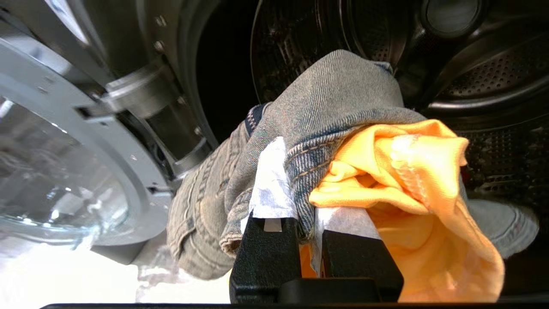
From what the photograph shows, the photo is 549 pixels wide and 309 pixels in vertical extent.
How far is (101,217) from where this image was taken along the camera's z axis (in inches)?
17.85

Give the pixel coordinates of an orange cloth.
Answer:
[407,171]

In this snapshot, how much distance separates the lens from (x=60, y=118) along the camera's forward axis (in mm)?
321

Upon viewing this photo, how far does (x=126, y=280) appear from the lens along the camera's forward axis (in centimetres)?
90.4

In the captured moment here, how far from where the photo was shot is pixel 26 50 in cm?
26.9

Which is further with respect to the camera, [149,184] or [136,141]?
[149,184]

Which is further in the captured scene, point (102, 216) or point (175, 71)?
point (102, 216)

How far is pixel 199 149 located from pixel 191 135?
0.076ft

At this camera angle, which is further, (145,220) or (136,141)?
(145,220)

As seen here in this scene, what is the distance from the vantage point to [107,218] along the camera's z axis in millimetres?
457

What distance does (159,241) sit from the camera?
0.964 metres

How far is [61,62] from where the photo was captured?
0.290 m

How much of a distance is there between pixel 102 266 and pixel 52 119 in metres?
0.843

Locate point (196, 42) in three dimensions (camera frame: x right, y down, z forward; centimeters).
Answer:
(-7.4, -10.7, 26.3)

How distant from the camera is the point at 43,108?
310mm

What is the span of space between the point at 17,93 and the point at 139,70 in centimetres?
12.5

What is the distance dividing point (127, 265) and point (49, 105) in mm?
798

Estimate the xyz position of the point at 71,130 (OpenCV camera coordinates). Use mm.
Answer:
(-245, -29, 334)
